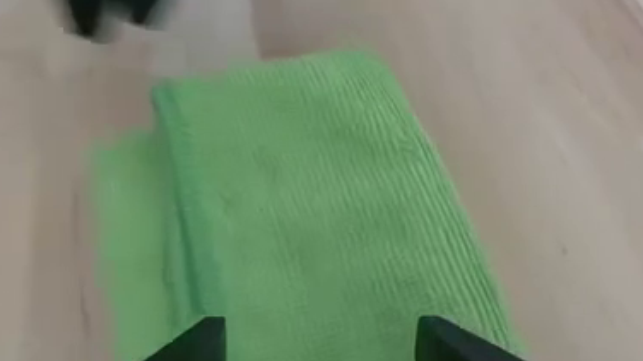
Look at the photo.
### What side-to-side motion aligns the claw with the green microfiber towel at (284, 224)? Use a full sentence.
Relative to the jaws, the side-to-side position of the green microfiber towel at (284, 224) is 0.9 cm left.

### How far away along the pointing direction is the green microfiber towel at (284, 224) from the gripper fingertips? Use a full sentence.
The remaining forward travel before the fingers are even with the green microfiber towel at (284, 224) is 7.0 cm.

